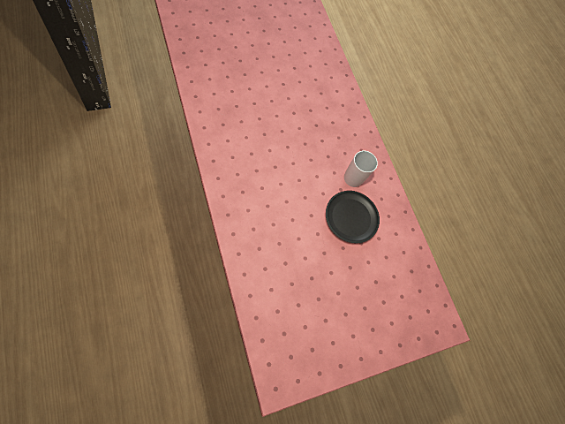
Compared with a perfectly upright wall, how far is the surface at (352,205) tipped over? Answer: around 90 degrees
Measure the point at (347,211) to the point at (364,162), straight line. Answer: around 5.2 inches
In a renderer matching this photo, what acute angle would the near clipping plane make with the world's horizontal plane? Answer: around 24 degrees
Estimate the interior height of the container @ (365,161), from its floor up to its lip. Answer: around 3.5 inches
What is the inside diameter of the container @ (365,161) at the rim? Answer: around 2.2 inches
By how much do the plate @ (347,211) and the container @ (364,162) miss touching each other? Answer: around 0.6 inches
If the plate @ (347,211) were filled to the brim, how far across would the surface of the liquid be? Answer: around 5.2 inches
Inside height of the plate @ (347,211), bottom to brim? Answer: around 0.4 inches
